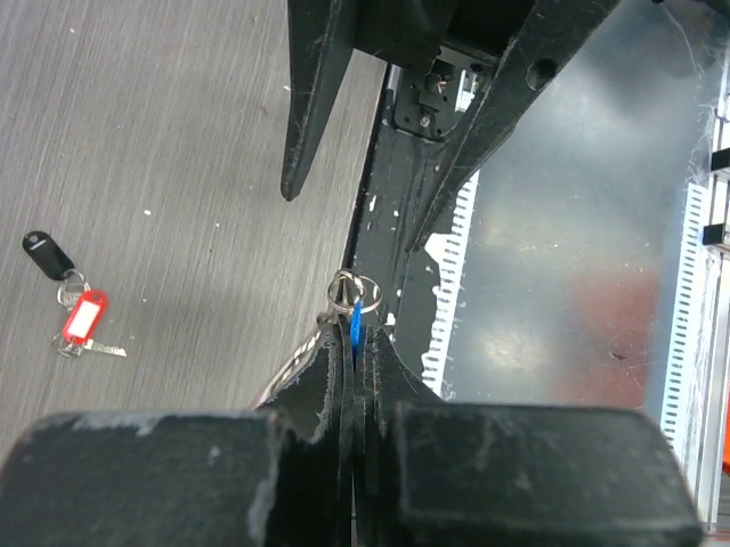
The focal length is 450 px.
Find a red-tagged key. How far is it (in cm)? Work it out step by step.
Position in the image: (87, 312)
Edges: (72, 342), (97, 291)
Apparent size = sqrt((97 - 72)^2 + (342 - 291)^2) = 57 px
Real size ≈ 4.7 cm
Depth = focal length * real size / apparent size = 450 * 4.7 / 57 = 37.1 cm
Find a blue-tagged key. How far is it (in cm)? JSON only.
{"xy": [356, 324], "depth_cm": 13.2}
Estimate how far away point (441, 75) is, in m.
0.498
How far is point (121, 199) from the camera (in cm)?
40.0
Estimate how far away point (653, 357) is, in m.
0.596
